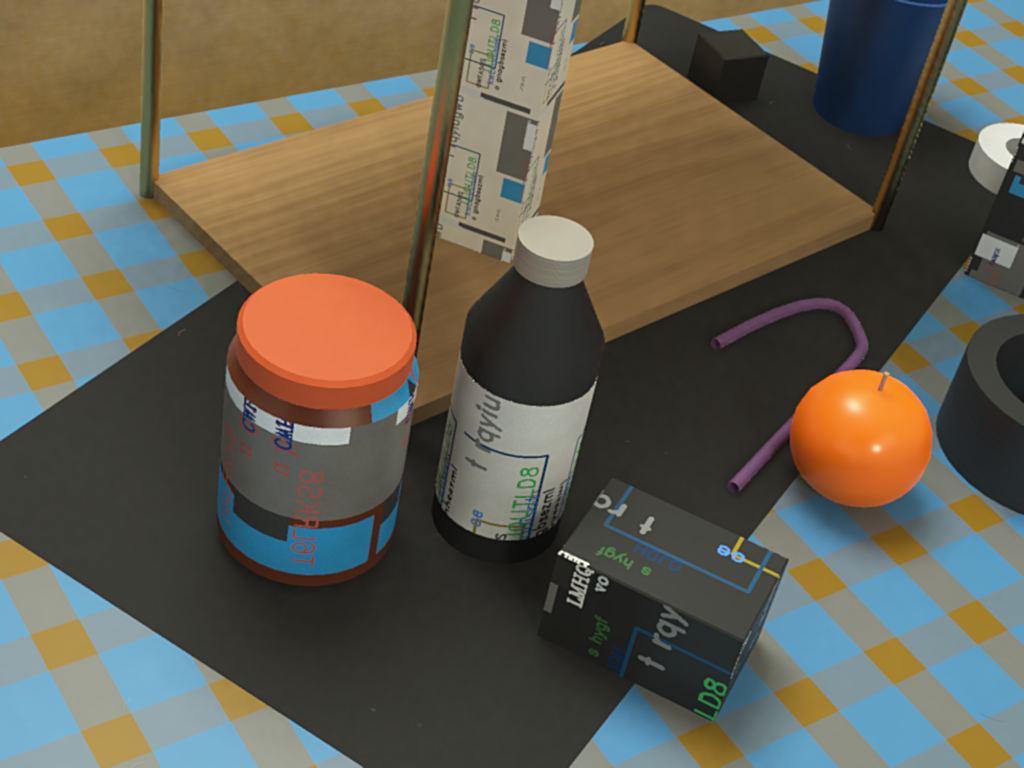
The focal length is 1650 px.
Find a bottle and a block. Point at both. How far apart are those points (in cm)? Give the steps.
Bottle: pixel (520, 399), depth: about 66.1 cm
Block: pixel (728, 65), depth: about 104.4 cm
Gap across the image: about 24.7 cm
Depth gap = 104.4 - 66.1 = 38.3 cm
Total distance = sqrt(gap across the image^2 + depth gap^2) = sqrt(24.7^2 + 38.3^2) = 45.6 cm
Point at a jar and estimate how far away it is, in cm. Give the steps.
Position in the image: (315, 428)
Edges: (298, 584), (332, 275)
Size in pixels = sqrt((332 - 298)^2 + (584 - 275)^2) = 311 px
Real size: about 12.9 cm
Distance = focal length * real size / size in pixels = 1650 * 12.9 / 311 = 68.4 cm
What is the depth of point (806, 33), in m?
1.16
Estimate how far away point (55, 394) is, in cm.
75.9
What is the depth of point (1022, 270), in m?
0.94
